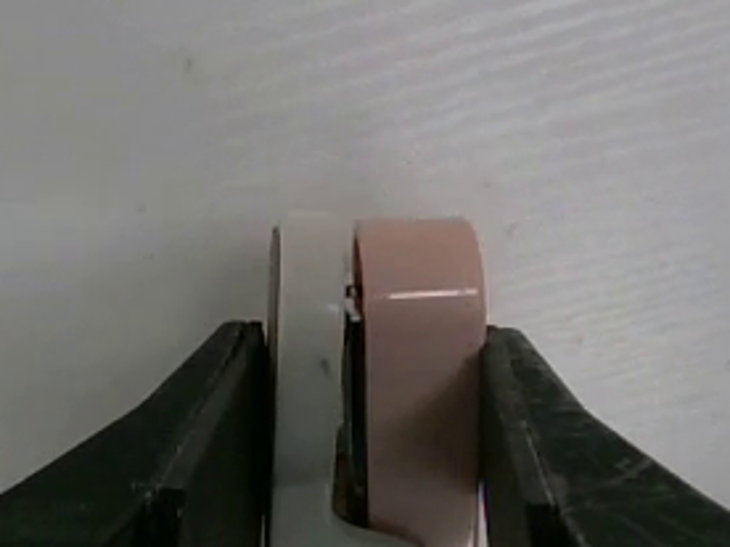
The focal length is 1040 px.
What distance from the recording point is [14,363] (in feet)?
0.56

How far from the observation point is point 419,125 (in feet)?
0.54

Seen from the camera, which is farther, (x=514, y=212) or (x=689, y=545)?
(x=514, y=212)

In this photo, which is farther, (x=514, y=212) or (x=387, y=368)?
(x=514, y=212)

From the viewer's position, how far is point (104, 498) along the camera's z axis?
0.09 m

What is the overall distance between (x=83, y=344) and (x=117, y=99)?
0.04m

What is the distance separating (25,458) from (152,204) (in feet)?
0.16

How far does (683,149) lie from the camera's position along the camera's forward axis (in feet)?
0.56

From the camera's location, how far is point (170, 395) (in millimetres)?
115

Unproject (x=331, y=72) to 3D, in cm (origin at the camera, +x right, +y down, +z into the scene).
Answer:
(-0.5, -3.2, 16.3)

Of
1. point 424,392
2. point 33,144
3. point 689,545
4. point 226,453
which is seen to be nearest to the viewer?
point 689,545

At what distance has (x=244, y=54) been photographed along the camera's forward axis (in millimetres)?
161

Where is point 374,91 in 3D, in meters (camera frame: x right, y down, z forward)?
(0.002, -0.029, 0.164)

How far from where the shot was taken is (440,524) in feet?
0.46

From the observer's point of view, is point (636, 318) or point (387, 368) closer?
point (387, 368)

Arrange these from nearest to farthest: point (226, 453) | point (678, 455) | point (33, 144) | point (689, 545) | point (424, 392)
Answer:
point (689, 545) < point (226, 453) < point (424, 392) < point (33, 144) < point (678, 455)

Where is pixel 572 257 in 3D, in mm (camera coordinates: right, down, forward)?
(35, -3, 173)

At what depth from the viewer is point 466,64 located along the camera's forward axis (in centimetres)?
16.4

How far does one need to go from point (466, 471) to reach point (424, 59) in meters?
0.07

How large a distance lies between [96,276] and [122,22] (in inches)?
1.59

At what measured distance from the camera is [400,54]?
0.16 m

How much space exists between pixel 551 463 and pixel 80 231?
0.10 meters
